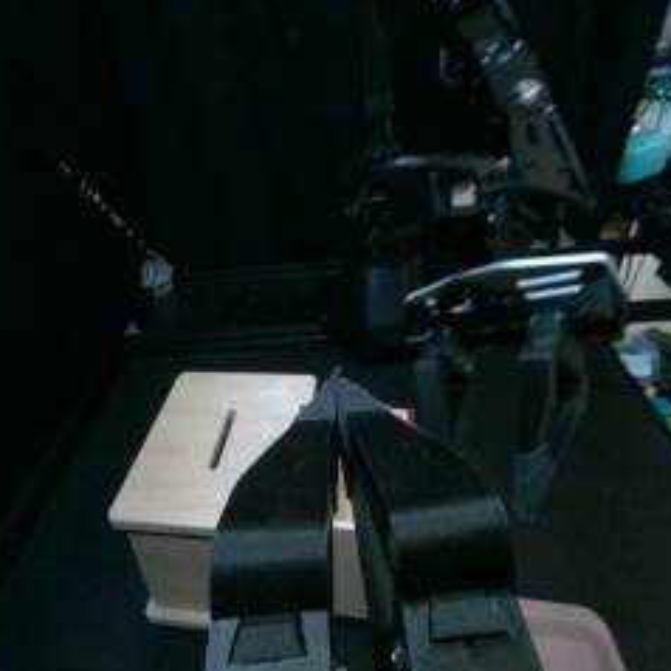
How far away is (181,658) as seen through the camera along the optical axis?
0.413m

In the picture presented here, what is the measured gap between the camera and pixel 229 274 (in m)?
0.881

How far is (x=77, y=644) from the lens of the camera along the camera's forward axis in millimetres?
428

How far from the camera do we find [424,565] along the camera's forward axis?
7.2 cm

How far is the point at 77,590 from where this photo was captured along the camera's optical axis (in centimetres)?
46.9

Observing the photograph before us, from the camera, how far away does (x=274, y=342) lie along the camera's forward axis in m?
0.744

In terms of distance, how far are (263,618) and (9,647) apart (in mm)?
518

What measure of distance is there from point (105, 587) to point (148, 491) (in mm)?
154

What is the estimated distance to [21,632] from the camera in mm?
441

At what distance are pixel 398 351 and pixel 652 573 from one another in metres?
0.365

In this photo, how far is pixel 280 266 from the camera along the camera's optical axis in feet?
2.849

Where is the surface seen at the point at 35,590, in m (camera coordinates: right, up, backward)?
(-0.326, -0.208, -0.471)

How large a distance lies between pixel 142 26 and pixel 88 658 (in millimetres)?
690

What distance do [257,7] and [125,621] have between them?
0.666m

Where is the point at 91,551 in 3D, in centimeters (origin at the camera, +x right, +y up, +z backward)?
(-28.2, -18.7, -50.2)

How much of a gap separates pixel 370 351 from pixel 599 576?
1.187ft

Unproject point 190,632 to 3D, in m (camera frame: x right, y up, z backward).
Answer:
(-0.142, -0.219, -0.428)

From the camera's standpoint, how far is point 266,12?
0.696 m
